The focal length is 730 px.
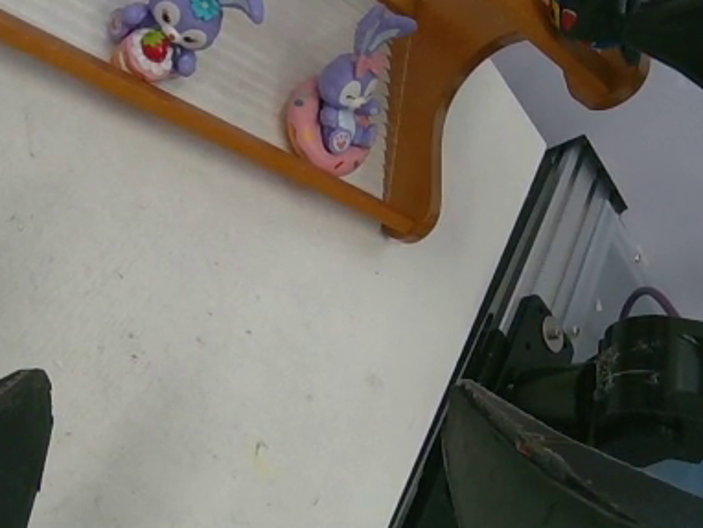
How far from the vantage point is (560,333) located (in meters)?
0.608

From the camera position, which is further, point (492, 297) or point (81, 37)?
point (492, 297)

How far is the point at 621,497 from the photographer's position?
3.43 inches

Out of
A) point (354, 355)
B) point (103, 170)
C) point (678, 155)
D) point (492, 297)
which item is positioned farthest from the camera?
point (678, 155)

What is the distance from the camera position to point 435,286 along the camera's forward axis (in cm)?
51.8

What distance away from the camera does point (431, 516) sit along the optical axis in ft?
1.508

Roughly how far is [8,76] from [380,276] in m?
0.253

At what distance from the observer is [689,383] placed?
436 millimetres

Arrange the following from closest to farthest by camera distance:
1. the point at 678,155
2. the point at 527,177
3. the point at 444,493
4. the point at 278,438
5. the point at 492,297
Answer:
the point at 278,438, the point at 444,493, the point at 492,297, the point at 527,177, the point at 678,155

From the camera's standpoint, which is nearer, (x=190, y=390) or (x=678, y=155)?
(x=190, y=390)

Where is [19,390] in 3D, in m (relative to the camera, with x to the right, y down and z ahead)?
(-0.061, 0.023, 0.127)

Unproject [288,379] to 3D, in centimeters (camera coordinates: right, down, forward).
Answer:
(-3.6, 6.5, 40.1)

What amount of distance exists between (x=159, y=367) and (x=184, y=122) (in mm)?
125

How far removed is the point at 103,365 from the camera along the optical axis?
0.323 metres

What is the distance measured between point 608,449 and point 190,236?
292mm

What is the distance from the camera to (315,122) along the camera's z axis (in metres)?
0.432

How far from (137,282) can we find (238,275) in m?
0.064

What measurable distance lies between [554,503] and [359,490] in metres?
0.345

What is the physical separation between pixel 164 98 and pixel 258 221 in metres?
0.091

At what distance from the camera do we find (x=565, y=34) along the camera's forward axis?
1.180 feet

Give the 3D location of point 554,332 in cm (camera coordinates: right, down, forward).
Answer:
(16.3, 5.6, 60.5)

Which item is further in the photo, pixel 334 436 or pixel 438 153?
pixel 438 153

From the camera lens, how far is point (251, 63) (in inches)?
17.01
